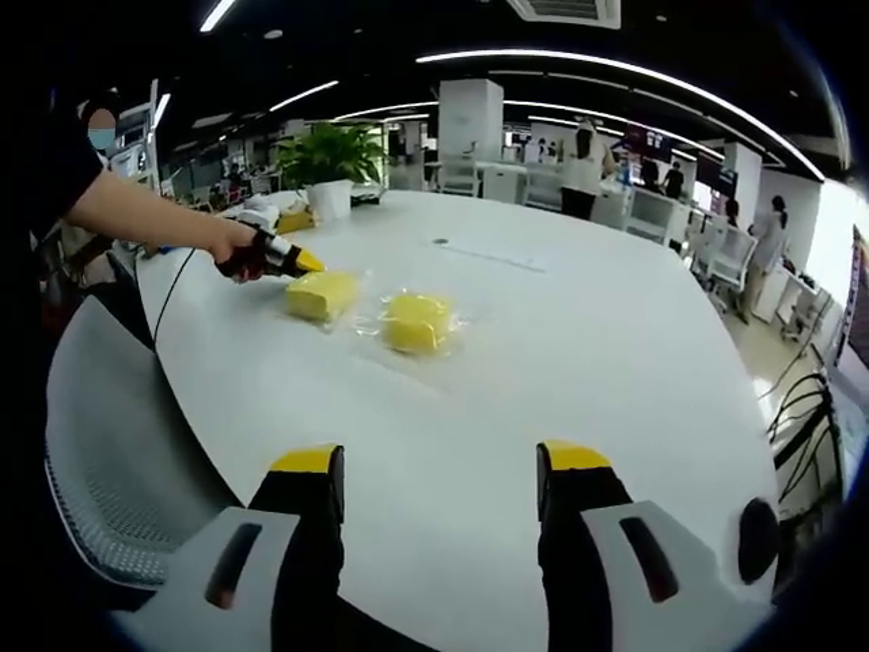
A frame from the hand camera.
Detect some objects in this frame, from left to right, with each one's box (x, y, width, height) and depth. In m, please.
1. green potted plant: [278, 122, 106, 101]; 0.709 m
2. yellow sponge package: [286, 270, 72, 52]; 0.365 m
3. yellow sponge package: [383, 293, 68, 62]; 0.319 m
4. white office chair: [439, 156, 40, 41]; 3.290 m
5. white office chair: [524, 163, 38, 49]; 2.812 m
6. white office chair: [626, 189, 47, 55]; 1.875 m

